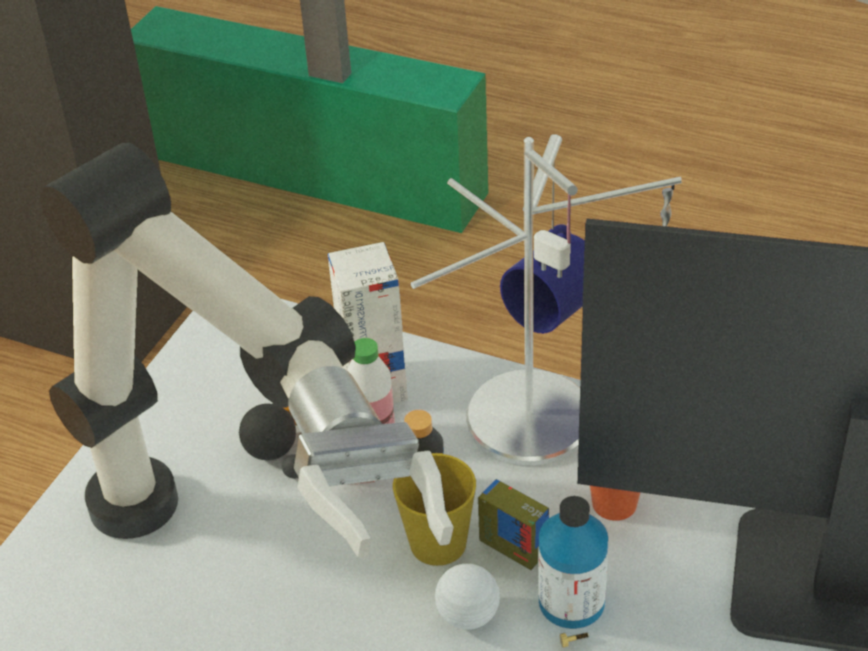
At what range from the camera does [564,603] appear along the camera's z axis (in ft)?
4.973

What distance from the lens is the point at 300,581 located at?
1605 millimetres

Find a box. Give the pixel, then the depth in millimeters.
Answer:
[371,305], 1684 millimeters

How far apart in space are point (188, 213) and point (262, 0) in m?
1.006

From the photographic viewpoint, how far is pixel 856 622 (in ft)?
4.992

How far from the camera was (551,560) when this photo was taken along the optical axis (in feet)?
4.863

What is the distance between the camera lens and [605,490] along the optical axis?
1.607 m

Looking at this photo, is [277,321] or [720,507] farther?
[720,507]

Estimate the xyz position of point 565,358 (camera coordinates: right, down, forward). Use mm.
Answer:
(284, 70, 3201)

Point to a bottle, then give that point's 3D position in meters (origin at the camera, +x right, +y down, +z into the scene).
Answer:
(572, 565), at (0.137, 0.238, 1.473)

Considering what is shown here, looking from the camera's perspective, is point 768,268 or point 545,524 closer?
point 768,268

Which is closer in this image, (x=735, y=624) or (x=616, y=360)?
(x=616, y=360)

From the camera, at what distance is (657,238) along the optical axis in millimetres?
1306

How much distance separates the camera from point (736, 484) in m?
1.494

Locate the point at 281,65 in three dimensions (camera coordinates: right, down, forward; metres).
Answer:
(-0.354, -0.604, 3.457)

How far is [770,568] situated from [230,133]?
2.335 meters

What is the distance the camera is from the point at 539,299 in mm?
1755

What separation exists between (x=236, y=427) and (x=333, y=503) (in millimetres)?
551

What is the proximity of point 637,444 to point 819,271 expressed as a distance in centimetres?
28.8
